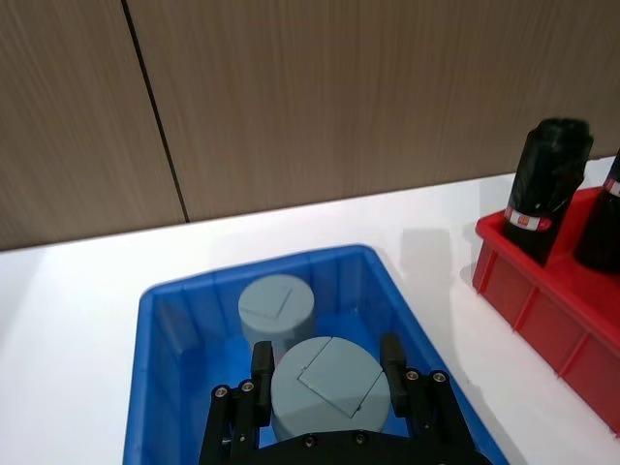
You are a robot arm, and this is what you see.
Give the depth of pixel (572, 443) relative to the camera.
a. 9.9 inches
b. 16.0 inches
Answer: a.
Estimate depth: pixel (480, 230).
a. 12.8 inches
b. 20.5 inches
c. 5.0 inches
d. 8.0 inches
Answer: a.
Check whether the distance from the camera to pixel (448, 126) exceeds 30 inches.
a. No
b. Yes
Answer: a.
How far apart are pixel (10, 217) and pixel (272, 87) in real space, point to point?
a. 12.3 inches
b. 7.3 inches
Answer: a.
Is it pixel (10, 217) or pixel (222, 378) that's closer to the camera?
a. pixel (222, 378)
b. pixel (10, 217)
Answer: a.
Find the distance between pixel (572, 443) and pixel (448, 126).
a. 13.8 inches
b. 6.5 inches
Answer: a.
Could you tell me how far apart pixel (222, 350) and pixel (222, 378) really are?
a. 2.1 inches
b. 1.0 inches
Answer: b.
